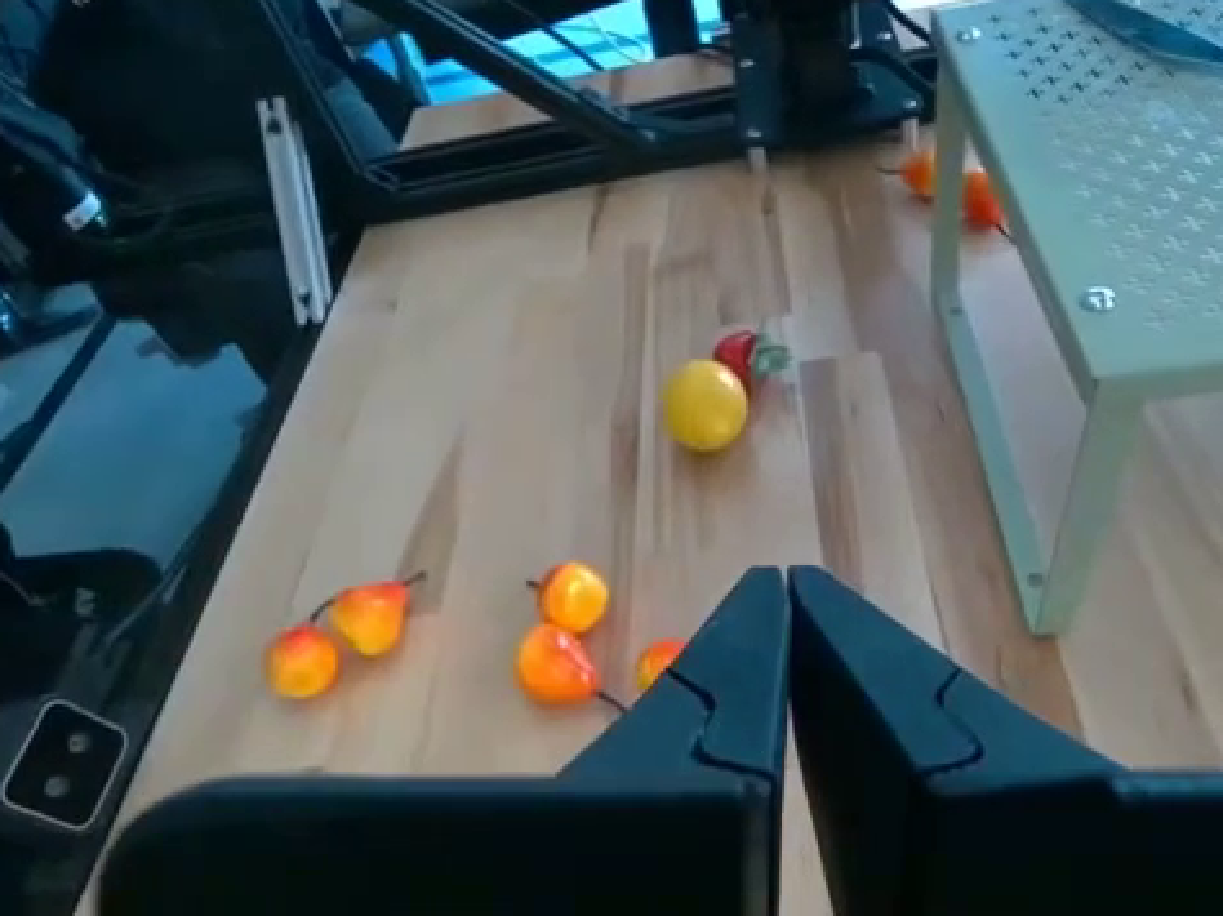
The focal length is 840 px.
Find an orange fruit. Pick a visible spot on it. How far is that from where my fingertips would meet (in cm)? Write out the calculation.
Where the fingertips would meet: at (796, 593), depth: about 10.9 cm
Orange fruit: at (300, 661), depth: about 36.3 cm
Ahead = object depth - fingertip depth = 36.3 - 10.9 = 25.4 cm
Right of the fingertips: about -19.2 cm
Down from the fingertips: about 7.4 cm
Straight-line distance = sqrt(ahead^2 + right^2 + down^2) = sqrt(25.4^2 + (-19.2)^2 + 7.4^2) = 32.7 cm
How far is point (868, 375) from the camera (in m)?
0.442
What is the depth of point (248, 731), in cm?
37.3
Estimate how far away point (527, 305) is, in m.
0.536
